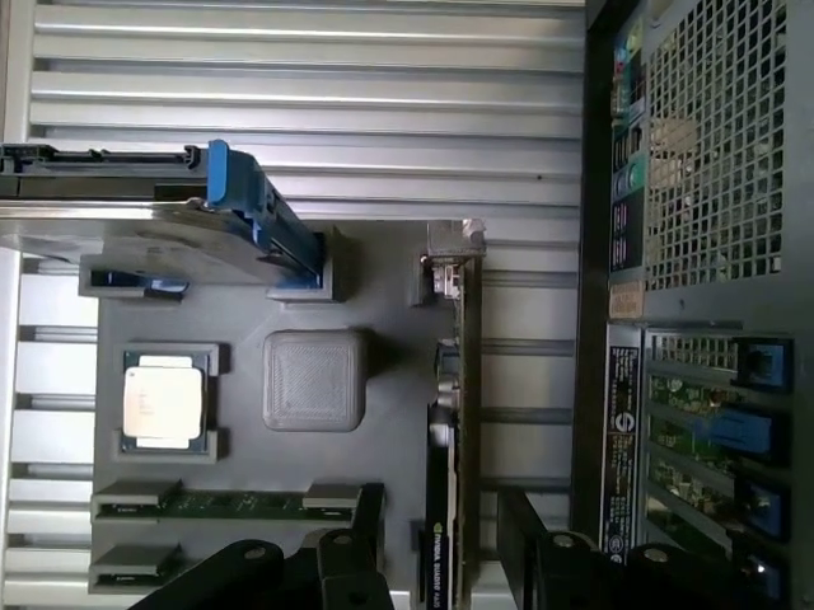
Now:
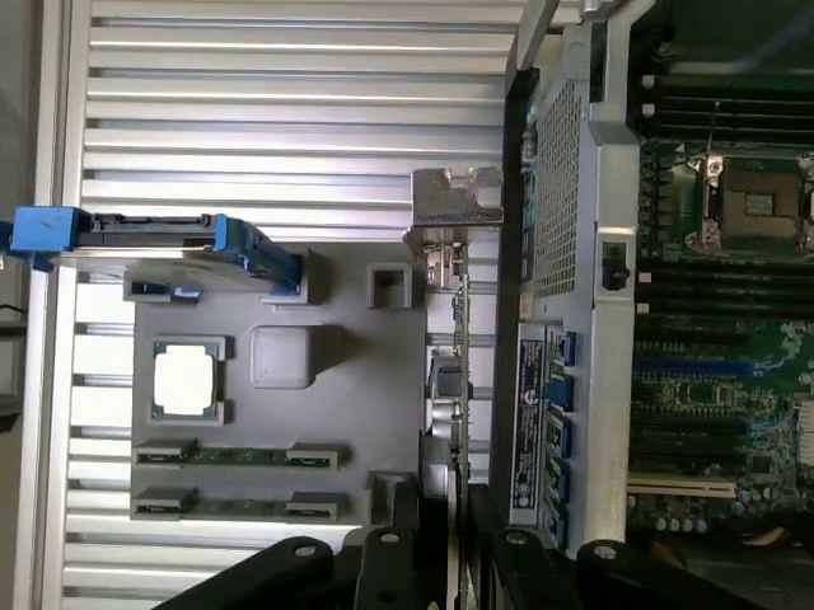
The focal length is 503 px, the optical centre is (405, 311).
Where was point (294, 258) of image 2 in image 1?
[316, 237]
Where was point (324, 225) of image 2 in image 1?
[348, 199]
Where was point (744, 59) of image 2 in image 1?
out of view
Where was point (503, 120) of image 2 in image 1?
[581, 61]
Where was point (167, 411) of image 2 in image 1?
[140, 443]
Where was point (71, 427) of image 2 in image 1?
[13, 464]
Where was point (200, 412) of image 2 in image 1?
[185, 444]
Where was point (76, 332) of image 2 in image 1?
[20, 338]
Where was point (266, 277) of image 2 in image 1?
[279, 261]
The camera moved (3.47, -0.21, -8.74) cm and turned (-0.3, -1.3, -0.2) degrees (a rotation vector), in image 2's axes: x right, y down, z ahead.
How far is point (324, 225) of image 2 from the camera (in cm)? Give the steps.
Same point in image 1: (348, 199)
Lens distortion: small
Corrected for the turn = (348, 199) rotated by (0.3, 1.3, 0.2) degrees = (360, 196)
Shift in x = 360 - 324 = 36 px
Pixels from centre = 360 - 405 = -45 px
Depth = (focal length · move right - pixels from centre · move ahead) / shift = (503 · 3.47 - (-45) · (-8.74)) / 36 = (1745.41 - 393.3) / 36 = 1352.11 / 36 = 37.6 cm
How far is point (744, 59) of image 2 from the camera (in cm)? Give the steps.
Same point in image 1: out of view, so can't triangulate
Depth ≈ 33.5 cm
